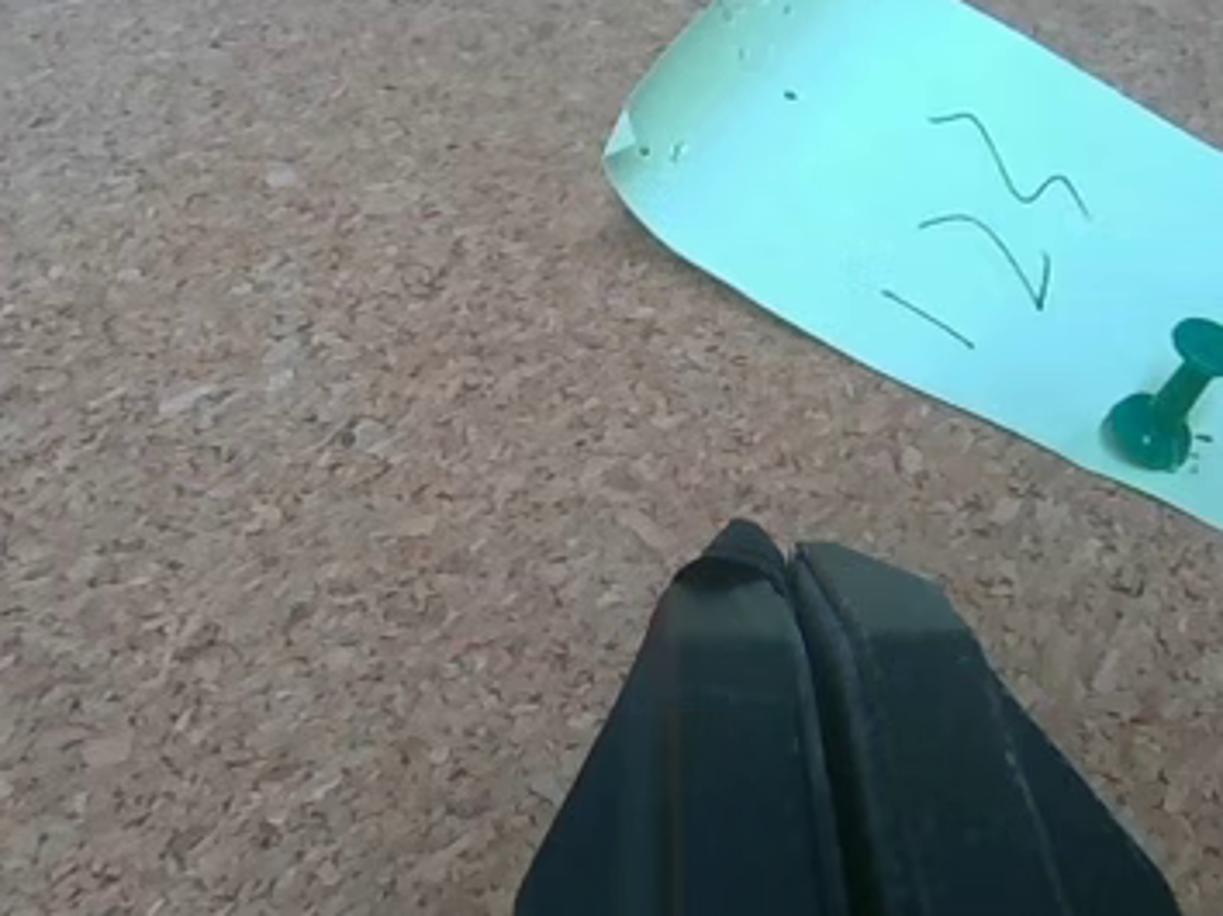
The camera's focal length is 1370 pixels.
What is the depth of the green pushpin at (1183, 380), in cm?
12.7
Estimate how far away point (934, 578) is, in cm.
11.3
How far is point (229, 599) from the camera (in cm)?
11.0
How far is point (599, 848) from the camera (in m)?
0.069
